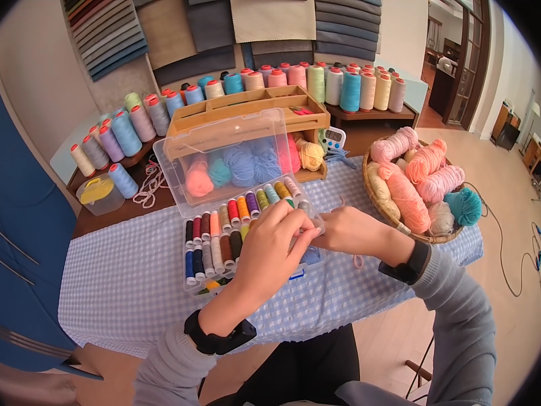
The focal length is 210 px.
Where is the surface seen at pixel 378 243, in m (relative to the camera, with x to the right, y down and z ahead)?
(0.152, 0.055, 0.259)

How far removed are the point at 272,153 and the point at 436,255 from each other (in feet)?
1.196

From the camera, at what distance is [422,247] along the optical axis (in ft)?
0.754

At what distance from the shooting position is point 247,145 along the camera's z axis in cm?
48.0

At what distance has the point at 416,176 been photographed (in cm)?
34.8

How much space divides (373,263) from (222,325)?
0.944ft

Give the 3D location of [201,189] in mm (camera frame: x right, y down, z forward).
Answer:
(-146, -29, 423)

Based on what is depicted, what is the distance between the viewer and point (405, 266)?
0.232m

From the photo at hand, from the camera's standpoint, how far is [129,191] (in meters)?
0.472

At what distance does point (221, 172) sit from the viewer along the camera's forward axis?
42.7 cm

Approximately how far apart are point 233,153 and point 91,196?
41.3 centimetres

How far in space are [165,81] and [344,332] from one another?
0.875 meters

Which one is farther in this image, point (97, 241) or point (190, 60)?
point (190, 60)

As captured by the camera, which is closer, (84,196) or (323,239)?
(323,239)

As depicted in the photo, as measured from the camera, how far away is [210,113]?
402 mm

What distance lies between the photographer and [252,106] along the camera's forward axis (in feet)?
1.340

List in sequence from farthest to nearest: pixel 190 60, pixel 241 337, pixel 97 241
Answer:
pixel 190 60
pixel 97 241
pixel 241 337

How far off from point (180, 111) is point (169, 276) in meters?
0.380

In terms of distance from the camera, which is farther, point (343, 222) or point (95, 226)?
point (95, 226)

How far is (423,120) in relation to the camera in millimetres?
2157

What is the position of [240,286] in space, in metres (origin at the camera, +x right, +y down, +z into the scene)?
(-0.032, 0.093, 0.219)

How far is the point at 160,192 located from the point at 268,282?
0.412m

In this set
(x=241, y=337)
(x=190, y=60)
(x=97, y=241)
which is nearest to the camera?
(x=241, y=337)
